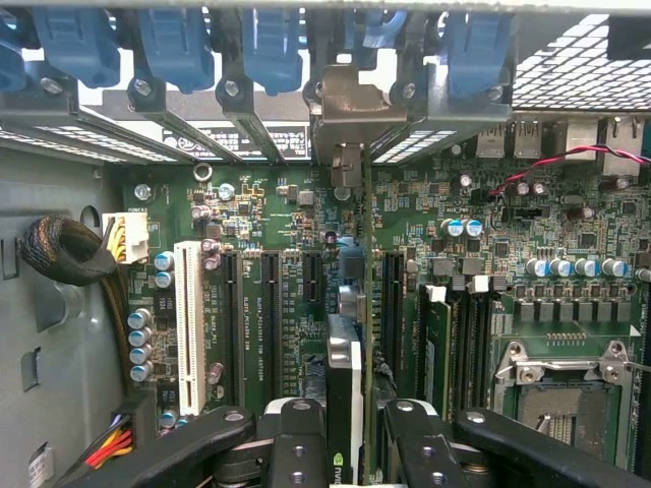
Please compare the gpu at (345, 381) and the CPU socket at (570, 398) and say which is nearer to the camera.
gpu
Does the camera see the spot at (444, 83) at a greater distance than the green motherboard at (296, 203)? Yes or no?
no
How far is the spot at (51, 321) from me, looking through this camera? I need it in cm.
15.8
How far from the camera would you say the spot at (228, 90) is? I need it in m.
0.091
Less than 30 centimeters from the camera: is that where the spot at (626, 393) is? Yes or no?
yes
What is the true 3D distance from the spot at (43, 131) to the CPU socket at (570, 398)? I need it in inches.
10.3
